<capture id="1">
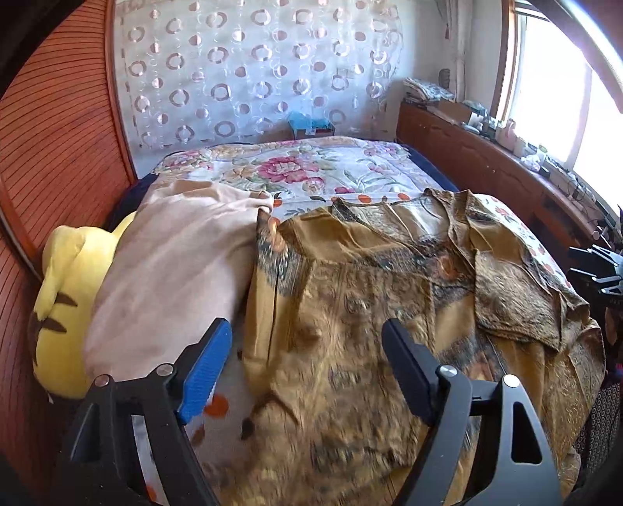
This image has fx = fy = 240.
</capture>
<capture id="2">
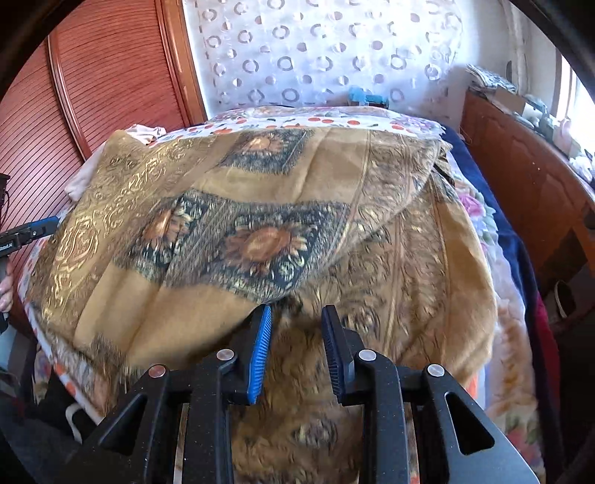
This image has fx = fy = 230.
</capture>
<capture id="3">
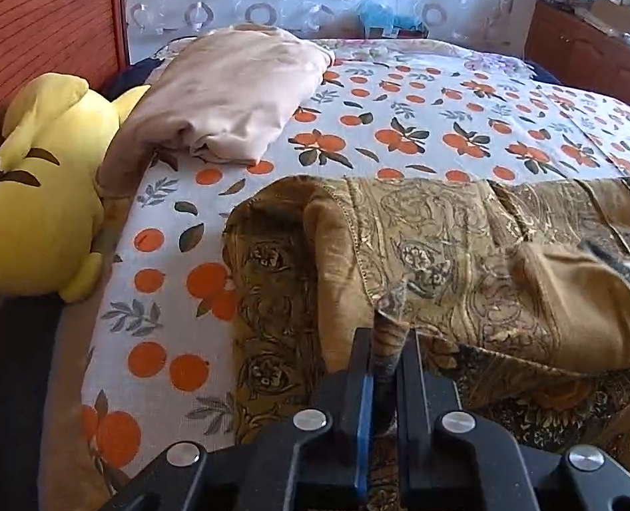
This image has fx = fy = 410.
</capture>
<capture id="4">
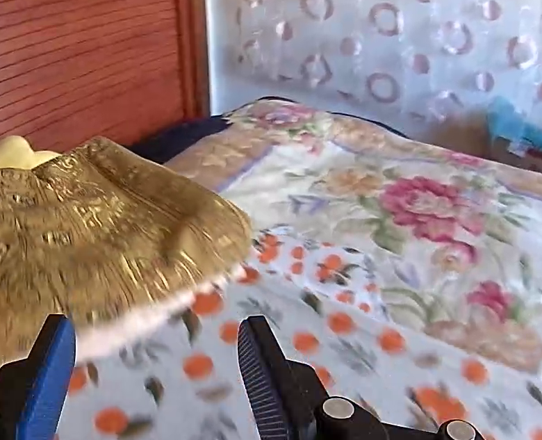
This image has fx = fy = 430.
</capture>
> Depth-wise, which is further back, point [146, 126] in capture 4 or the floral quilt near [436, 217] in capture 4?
Point [146, 126] in capture 4.
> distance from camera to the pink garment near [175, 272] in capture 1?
162 millimetres.
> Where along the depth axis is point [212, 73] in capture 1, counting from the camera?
1215 millimetres.
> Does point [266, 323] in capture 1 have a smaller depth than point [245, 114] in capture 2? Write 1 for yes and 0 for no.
1
